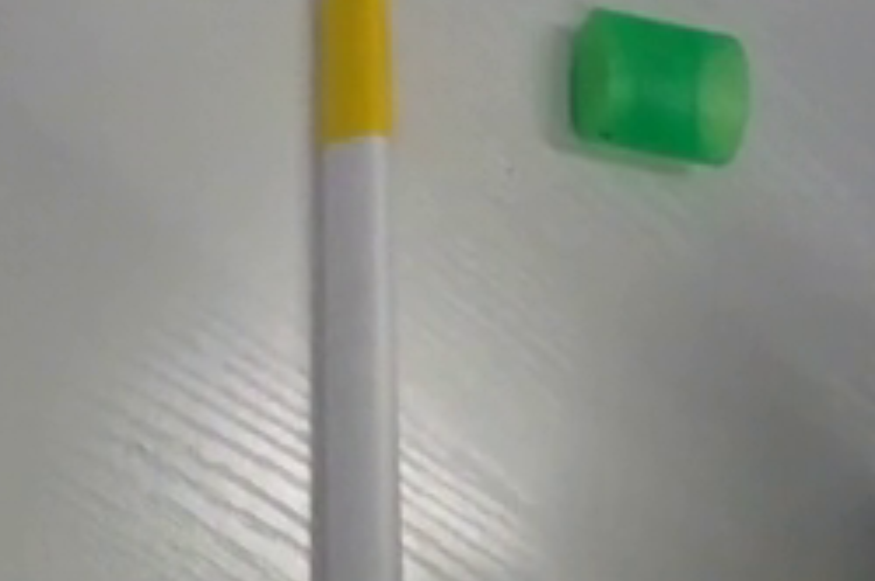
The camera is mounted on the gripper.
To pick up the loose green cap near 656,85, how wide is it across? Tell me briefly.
3.6 cm
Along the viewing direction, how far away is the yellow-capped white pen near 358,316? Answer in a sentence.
That's 24.0 cm.
